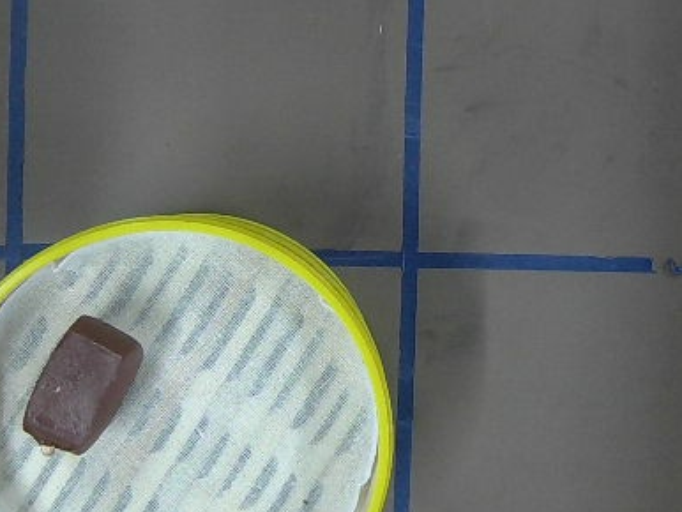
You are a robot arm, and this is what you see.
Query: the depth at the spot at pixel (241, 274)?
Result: 42.7 cm
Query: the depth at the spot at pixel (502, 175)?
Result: 51.0 cm
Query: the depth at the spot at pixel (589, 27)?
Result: 50.4 cm
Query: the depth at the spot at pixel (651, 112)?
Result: 50.7 cm
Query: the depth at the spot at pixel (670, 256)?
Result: 51.3 cm
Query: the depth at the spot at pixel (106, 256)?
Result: 42.5 cm
